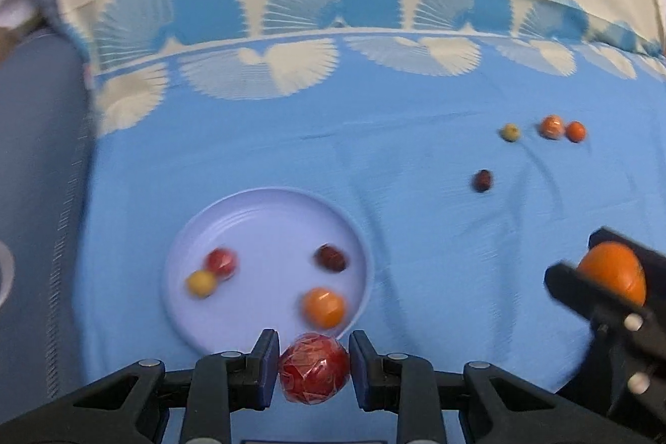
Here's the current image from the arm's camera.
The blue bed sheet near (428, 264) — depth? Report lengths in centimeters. Depth: 37.5 centimeters.
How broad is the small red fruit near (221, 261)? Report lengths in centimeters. The small red fruit near (221, 261): about 3.2 centimeters.
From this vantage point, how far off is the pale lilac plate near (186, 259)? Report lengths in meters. Approximately 0.365 meters.
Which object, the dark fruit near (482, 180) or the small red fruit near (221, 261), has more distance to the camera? I'd go with the dark fruit.
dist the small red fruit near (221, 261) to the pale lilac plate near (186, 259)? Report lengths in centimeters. It's about 4.2 centimeters.
